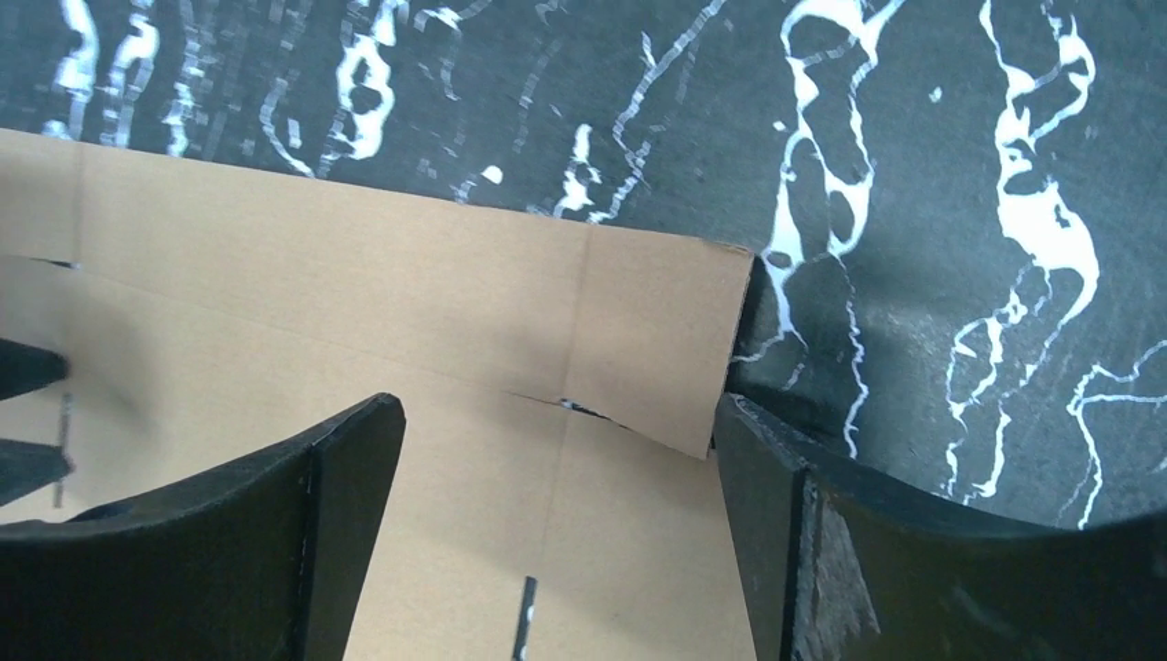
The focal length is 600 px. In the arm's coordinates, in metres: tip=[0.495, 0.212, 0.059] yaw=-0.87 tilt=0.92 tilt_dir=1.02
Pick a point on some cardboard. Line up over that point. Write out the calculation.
Cardboard: at (273, 295)
Spot straight below the gripper: (609, 390)
Error right in the image ~ -0.139 m
Error up in the image ~ 0.034 m
Image right, in the arm's axes = (cos(yaw), sin(yaw)) = (cos(-0.87), sin(-0.87)) = (0.645, -0.764)
Image up, in the arm's axes = (-sin(yaw), cos(yaw)) = (0.764, 0.645)
Move = error right * image right + error up * image up = -0.139 * (0.645, -0.764) + 0.034 * (0.764, 0.645) = (-0.064, 0.128) m
New position = tip + move = (0.495, 0.212) + (-0.064, 0.128) = (0.431, 0.340) m
Length of the move = sqrt((-0.064)**2 + 0.128**2) = 0.143 m
Lined up before the move (within 0.02 m)? 0.143 >= 0.02, so no
